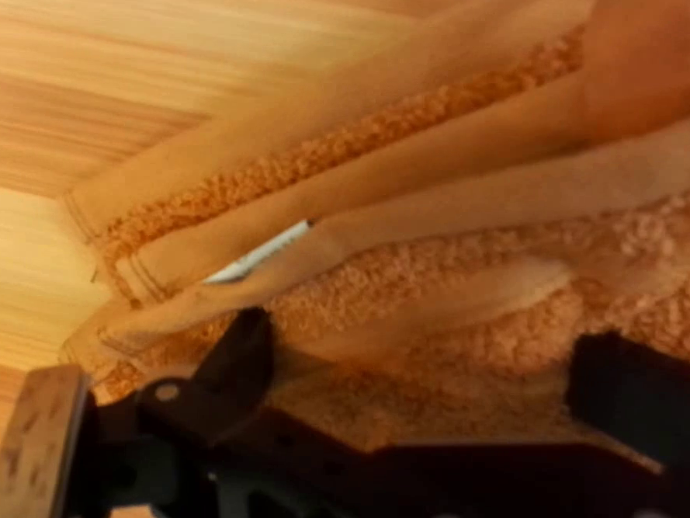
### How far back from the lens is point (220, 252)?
Point (220, 252) sits about 139 millimeters away.

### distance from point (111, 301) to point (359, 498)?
I get 108 millimeters.

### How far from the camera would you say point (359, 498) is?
It's roughly 76 millimeters from the lens.

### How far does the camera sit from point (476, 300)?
About 128 millimeters from the camera.

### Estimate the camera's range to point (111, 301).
The depth is 158 millimeters.

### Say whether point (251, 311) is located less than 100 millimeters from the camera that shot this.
No

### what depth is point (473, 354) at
Depth: 133 millimeters.

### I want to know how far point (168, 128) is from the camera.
The camera is 142 millimeters from point (168, 128).

